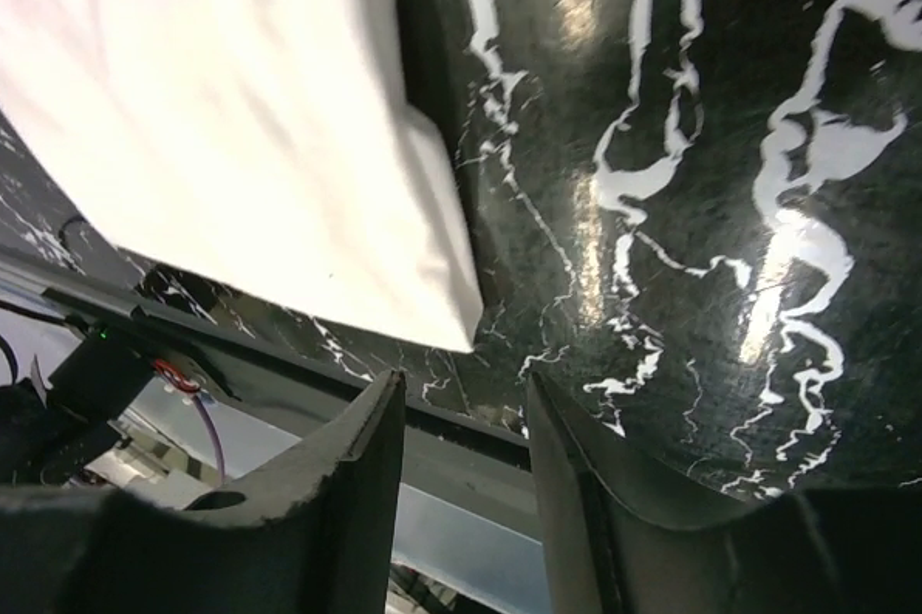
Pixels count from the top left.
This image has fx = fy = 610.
Input: Does the end effector need a leftward or rightward shift to align with the white cloth at (198, 76)?
(A) left
(B) right
Output: A
Input: How far is the white cloth at (198, 76) beyond where the jaws currently end, along the gripper axis?
(A) 69 millimetres
(B) 147 millimetres
(C) 316 millimetres
Output: A
